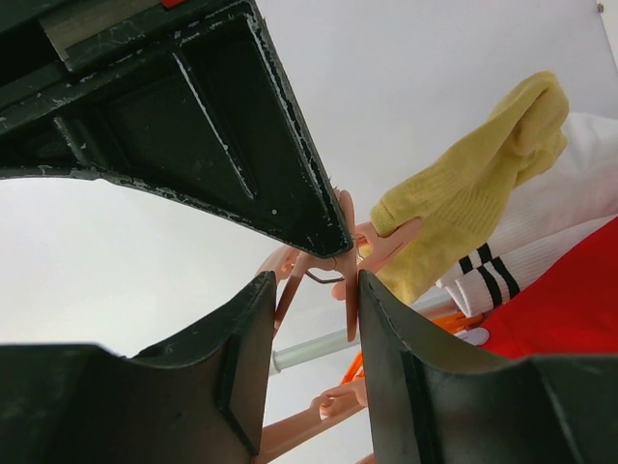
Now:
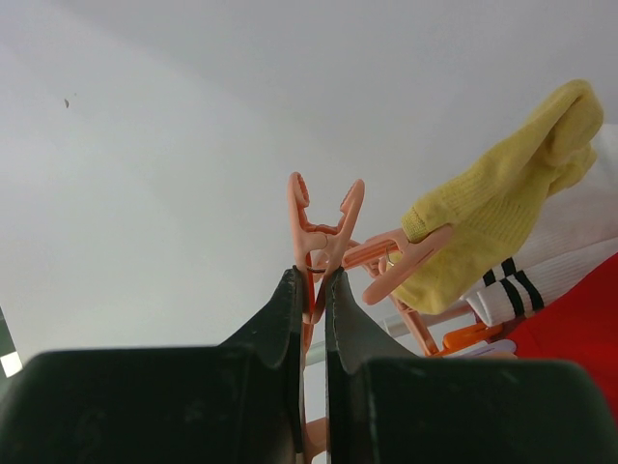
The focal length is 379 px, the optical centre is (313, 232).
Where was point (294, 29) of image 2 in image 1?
[277, 43]
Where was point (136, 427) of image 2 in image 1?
on the gripper
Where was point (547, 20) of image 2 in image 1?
[518, 40]
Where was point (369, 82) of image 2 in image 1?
[351, 96]
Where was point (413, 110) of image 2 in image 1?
[393, 124]
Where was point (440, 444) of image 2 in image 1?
on the gripper
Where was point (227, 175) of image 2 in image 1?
hidden
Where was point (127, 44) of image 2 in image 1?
hidden
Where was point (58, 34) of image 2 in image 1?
hidden
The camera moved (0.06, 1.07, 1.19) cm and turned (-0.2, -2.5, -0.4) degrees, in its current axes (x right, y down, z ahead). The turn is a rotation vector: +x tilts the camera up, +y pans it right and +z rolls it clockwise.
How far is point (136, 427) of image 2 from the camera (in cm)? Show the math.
Same point in image 1: it moves with the camera, so can't triangulate
Depth by eye ≈ 3.0 cm
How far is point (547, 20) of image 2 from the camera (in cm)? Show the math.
Same point in image 1: (518, 40)
Lens distortion: small
Without the rotation = (518, 40) rotated by (0.2, 2.5, 0.4) degrees = (542, 35)
Parallax in y = 35 − 20 = 15 px
Pixels from centre = 35 − 232 = -197 px
Depth = (focal length × move down − pixels from centre × move ahead) / parallax = (379 × 1.07 − (-197) × 1.19) / 15 = (405.53 − (-234.43)) / 15 = 639.96 / 15 = 42.7 cm
